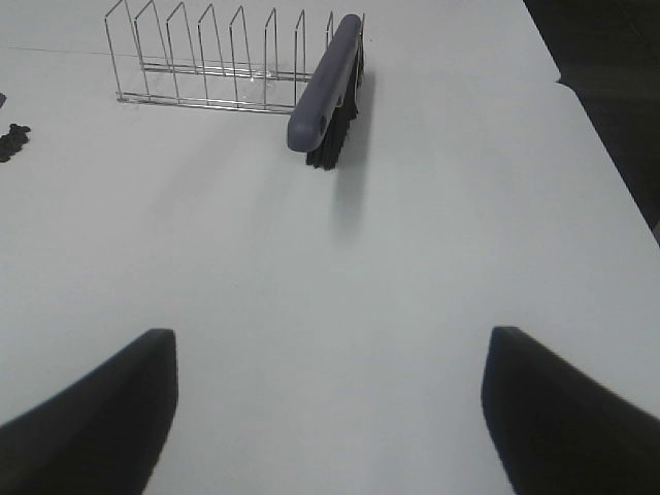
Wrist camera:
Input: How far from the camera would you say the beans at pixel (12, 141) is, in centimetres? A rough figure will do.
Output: 57 cm
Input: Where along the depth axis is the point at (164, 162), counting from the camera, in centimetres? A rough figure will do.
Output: 57 cm
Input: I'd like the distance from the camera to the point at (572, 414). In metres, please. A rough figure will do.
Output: 0.08 m
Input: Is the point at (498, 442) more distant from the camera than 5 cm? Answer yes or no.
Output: Yes
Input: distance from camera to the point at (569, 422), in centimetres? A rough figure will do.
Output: 9 cm
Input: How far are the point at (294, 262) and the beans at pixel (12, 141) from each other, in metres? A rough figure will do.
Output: 0.35 m
